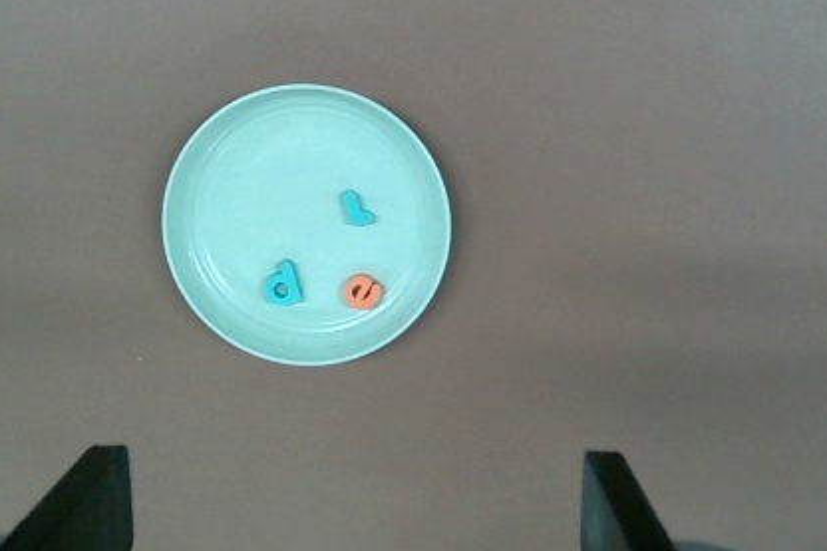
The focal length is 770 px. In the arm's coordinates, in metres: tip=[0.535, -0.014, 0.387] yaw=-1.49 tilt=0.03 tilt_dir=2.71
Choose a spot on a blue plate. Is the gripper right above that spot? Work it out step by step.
Blue plate: pixel (305, 193)
Where the gripper would land: (402, 195)
Gap right in the picture: about -0.069 m
Gap up in the picture: about 0.002 m
Picture right, in the arm's axes = (cos(yaw), sin(yaw)) = (cos(-1.49), sin(-1.49)) = (0.081, -0.997)
Picture up, in the arm's axes = (-sin(yaw), cos(yaw)) = (0.997, 0.081)
Move = gap right * picture right + gap up * picture up = -0.069 * (0.081, -0.997) + 0.002 * (0.997, 0.081) = (-0.004, 0.069) m
Goal = tip + move = (0.535, -0.014) + (-0.004, 0.069) = (0.531, 0.055) m
Distance to move = sqrt((-0.004)^2 + 0.069^2) = 0.069 m
Lined up (within 0.02 m)? 0.069 >= 0.02, so no
